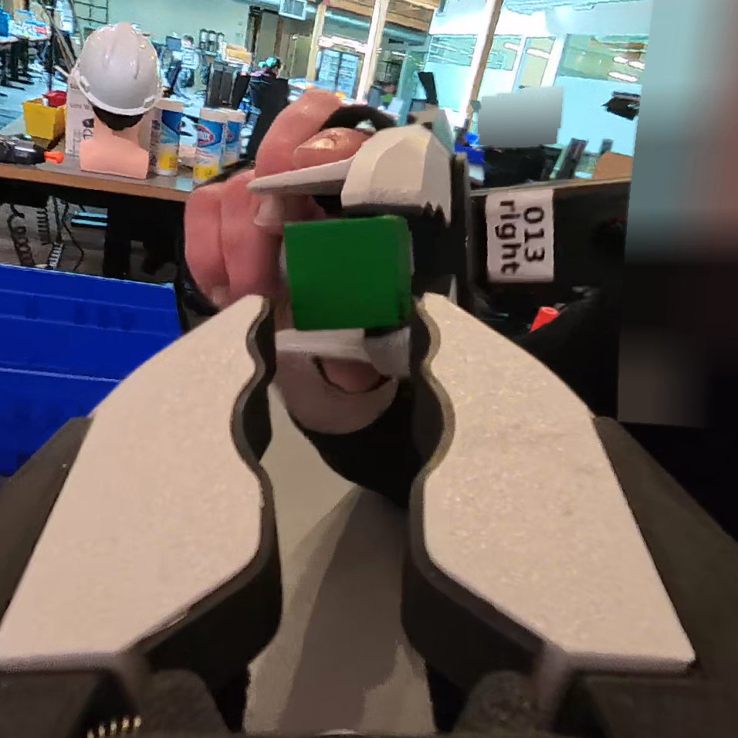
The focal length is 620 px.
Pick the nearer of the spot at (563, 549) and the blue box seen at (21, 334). The spot at (563, 549)
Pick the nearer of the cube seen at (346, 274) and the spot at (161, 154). The cube seen at (346, 274)
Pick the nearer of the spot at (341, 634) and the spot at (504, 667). The spot at (504, 667)
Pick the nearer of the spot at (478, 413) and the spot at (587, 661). The spot at (587, 661)
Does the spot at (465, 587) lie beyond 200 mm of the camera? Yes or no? No
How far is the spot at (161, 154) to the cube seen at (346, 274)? 1863 mm
